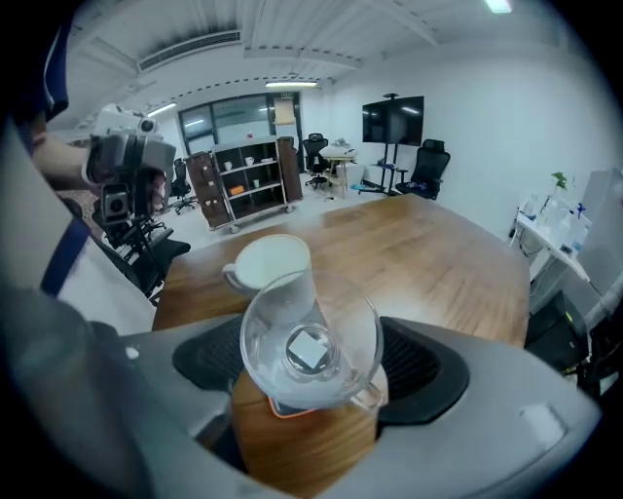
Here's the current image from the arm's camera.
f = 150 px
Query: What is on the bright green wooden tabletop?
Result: The tabletop is brown, not green; cups are on it.
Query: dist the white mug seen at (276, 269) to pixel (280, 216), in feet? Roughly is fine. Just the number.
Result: 6
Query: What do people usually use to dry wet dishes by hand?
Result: A dish towel
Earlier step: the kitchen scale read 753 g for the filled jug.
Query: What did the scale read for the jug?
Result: 753 g
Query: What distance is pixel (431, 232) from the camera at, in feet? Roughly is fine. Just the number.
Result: 1
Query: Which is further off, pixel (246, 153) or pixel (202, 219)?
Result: pixel (202, 219)
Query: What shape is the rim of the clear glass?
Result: Round
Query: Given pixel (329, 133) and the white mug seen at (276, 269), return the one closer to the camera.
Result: white mug seen at (276, 269)
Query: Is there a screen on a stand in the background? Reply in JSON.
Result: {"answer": "yes"}
